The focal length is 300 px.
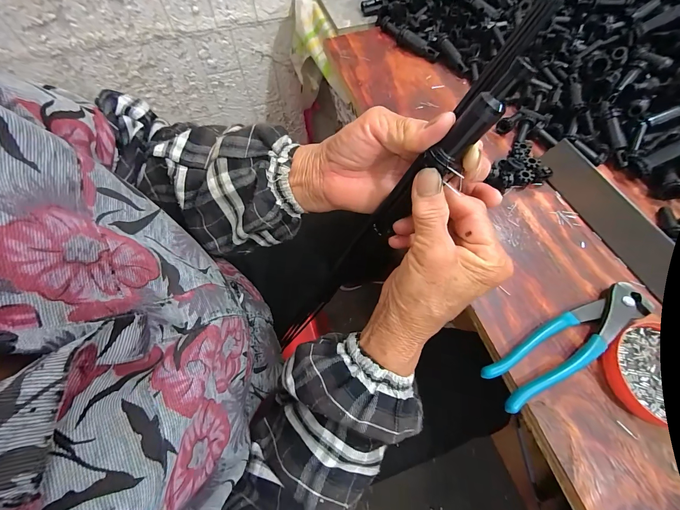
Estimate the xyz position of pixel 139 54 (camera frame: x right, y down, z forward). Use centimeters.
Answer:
(-39.0, -39.0, 58.3)

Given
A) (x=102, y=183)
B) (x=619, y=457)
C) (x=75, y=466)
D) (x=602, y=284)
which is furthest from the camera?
(x=602, y=284)

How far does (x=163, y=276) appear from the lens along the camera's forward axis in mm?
197

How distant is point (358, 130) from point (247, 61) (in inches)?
23.73

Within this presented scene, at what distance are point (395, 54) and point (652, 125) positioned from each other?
0.33 meters

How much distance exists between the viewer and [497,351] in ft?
0.86

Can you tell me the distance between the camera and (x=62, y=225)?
155mm

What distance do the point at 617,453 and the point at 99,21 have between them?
0.89m

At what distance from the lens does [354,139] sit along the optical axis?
0.22 meters

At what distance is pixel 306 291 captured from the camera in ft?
1.81

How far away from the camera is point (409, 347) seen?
209mm

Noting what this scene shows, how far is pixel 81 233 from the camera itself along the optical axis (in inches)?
6.38

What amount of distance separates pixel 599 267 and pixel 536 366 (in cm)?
12.9

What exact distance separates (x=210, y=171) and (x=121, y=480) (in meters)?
0.20

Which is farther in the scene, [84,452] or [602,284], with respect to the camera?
[602,284]

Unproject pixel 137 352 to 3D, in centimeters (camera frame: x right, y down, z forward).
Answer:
(-10.0, 4.8, 14.8)

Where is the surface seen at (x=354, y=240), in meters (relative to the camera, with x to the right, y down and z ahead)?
(0.028, -0.028, 0.565)

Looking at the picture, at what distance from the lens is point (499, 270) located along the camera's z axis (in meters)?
0.20

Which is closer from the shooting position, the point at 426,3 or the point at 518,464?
the point at 426,3

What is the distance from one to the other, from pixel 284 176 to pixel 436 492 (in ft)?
3.54

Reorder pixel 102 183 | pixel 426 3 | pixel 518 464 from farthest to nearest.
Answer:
pixel 518 464, pixel 426 3, pixel 102 183

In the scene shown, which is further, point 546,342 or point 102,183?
point 546,342

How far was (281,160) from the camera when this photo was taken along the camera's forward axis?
252 mm
